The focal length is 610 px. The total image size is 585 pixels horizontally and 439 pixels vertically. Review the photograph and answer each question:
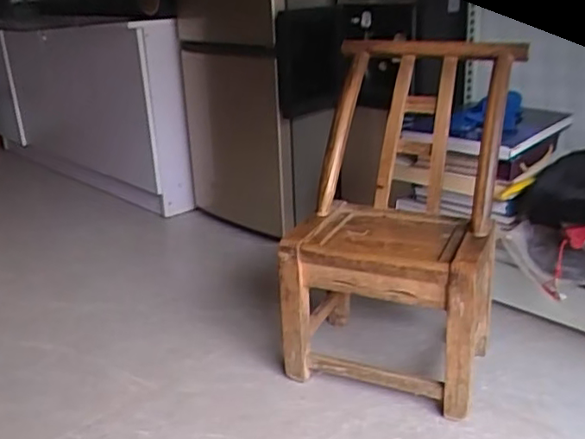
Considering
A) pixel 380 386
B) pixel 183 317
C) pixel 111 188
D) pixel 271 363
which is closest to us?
pixel 380 386

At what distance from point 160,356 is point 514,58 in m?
1.00

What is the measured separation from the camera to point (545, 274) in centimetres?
126.5

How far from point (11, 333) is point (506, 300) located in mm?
1260

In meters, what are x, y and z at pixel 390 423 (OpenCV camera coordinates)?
(0.188, 0.390, 1.164)

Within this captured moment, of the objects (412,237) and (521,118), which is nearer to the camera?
(412,237)

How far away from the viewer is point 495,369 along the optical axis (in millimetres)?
1290

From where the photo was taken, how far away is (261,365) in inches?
53.56

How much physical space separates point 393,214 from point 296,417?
17.98 inches

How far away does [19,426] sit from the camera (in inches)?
49.89

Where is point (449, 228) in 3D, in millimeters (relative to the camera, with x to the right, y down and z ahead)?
(313, 18, 1206)

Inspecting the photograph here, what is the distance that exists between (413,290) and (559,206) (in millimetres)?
377

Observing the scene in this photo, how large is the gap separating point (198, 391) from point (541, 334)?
792 mm

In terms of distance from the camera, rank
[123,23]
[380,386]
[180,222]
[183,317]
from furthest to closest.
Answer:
[180,222], [123,23], [183,317], [380,386]

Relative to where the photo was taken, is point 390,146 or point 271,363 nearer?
point 390,146

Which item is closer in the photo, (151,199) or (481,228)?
(481,228)

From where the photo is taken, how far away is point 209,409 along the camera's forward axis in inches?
49.35

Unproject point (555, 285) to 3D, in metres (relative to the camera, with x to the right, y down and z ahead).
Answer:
(0.539, 0.135, 1.244)

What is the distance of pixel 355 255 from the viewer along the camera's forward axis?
3.778 feet

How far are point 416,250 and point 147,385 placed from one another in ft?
2.19

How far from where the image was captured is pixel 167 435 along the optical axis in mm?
1178

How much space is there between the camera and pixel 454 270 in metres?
1.02

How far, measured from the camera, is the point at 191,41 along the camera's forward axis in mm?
1772
